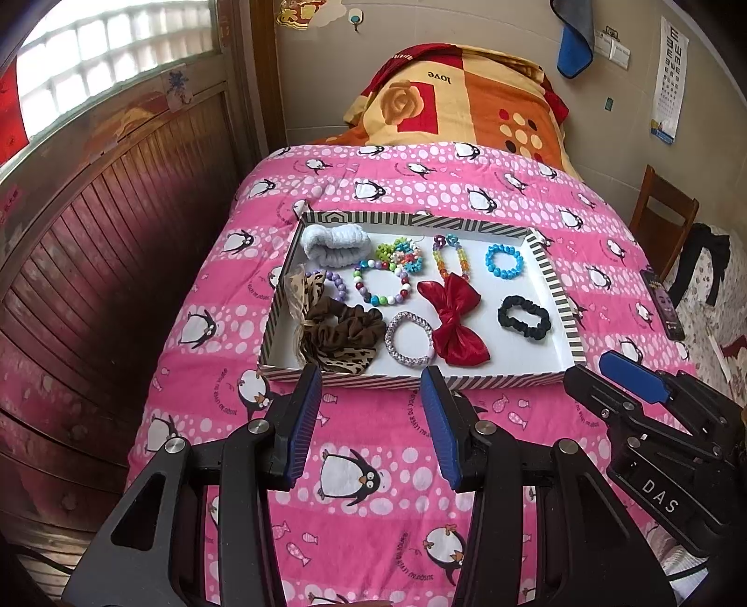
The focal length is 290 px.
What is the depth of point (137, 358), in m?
0.353
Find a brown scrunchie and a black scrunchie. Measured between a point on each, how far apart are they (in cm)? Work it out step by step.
Brown scrunchie: at (359, 327), depth ~ 27.8 cm
Black scrunchie: at (538, 331), depth ~ 28.4 cm
Difference in the image plane ~ 20.0 cm
Depth difference = 28.4 - 27.8 = 0.6 cm
Straight-line distance = sqrt(difference in the image plane**2 + depth difference**2) = sqrt(20.0**2 + 0.6**2) = 20.0 cm
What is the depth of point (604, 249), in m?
0.400
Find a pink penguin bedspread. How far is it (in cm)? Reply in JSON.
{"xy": [390, 540], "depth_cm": 17.9}
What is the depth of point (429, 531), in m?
0.184
